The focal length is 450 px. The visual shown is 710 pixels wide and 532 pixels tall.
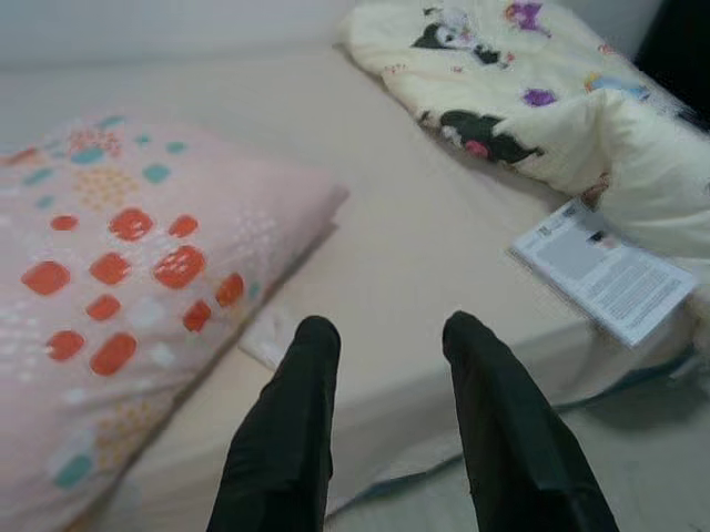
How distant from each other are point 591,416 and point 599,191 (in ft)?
1.662

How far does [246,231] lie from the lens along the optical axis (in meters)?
0.486

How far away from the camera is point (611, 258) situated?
2.090 feet

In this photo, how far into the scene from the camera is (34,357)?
34.7cm

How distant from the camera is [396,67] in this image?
0.916m

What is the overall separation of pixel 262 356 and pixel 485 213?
0.404 metres

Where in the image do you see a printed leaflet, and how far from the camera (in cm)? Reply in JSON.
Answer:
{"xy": [605, 272], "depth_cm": 62.4}

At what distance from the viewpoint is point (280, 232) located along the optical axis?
20.35 inches

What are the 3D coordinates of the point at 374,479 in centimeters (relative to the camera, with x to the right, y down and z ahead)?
(2.1, 30.5, 64.3)

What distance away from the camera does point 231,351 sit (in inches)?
20.20

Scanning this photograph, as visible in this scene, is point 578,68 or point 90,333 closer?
point 90,333

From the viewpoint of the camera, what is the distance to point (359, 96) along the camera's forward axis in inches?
36.01

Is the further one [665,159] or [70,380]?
[665,159]

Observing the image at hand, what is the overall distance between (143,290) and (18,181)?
0.195 m

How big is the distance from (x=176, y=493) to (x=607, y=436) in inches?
31.86

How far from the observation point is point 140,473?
437mm

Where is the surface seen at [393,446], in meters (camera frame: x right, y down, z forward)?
(0.044, 0.240, 0.601)

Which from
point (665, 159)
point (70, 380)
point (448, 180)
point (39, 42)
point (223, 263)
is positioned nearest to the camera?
point (70, 380)
